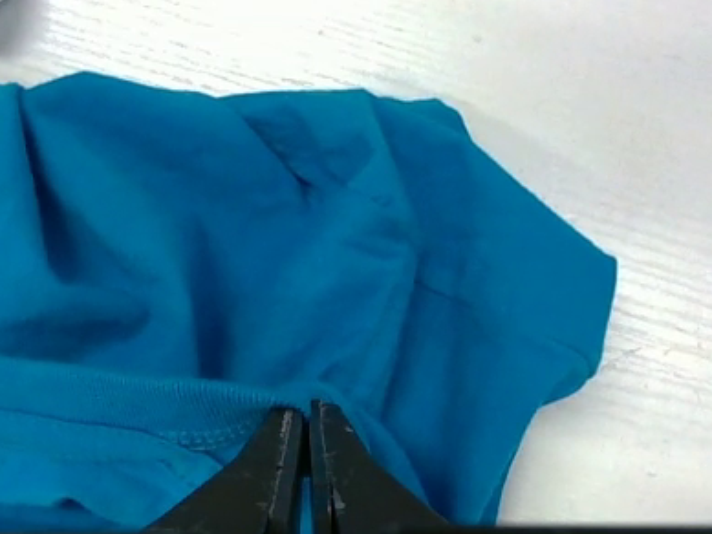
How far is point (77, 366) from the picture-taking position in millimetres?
154

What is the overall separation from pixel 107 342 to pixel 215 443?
39 millimetres

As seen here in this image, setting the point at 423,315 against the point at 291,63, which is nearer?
the point at 423,315

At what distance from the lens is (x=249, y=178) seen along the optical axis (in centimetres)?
19.6

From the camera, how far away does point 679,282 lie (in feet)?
0.75

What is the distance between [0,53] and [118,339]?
0.410ft

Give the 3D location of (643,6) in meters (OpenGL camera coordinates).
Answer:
(0.086, 0.078, -0.229)

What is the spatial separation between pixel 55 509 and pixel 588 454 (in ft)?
0.52

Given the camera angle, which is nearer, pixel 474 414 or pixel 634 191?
pixel 474 414

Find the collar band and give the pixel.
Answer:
(0, 403)

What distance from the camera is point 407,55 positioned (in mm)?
231

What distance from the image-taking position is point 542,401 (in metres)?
0.20

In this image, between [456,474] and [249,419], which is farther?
[456,474]

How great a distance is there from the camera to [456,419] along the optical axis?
20.4cm

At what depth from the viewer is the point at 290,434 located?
12.1cm

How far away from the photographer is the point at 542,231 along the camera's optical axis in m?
0.21

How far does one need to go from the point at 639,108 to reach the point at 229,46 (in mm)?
128

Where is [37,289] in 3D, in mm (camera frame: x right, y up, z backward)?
(-72, -5, -159)
